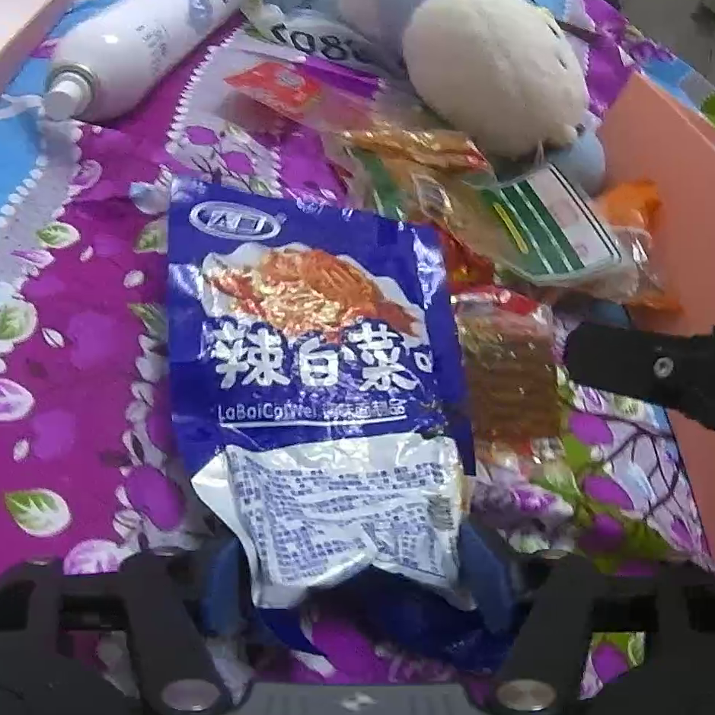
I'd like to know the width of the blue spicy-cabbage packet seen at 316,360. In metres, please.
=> 0.088 m
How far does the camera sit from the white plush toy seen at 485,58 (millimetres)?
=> 302 mm
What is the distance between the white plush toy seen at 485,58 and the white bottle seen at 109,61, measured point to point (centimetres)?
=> 21.9 cm
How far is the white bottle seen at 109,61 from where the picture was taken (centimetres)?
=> 22.7 cm
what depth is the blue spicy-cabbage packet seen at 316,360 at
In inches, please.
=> 6.6 in
